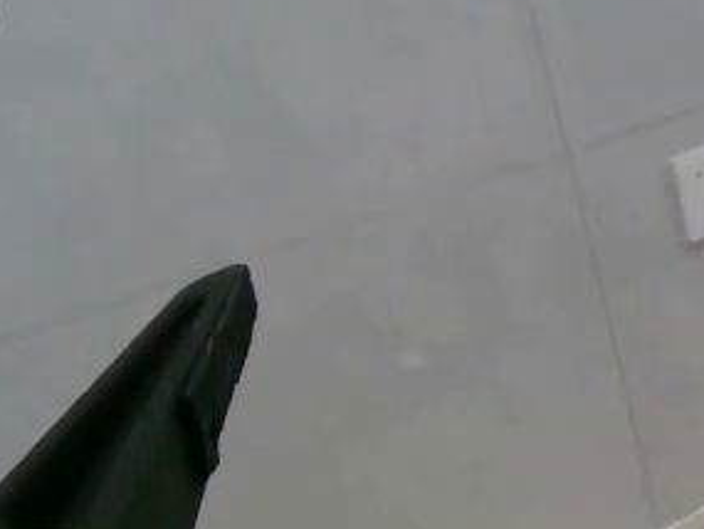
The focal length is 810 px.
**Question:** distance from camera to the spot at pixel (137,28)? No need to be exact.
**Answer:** about 62 cm

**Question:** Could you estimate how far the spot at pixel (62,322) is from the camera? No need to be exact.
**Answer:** about 61 cm

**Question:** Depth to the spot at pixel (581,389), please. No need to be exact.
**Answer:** about 74 cm

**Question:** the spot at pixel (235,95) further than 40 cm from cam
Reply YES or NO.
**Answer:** YES

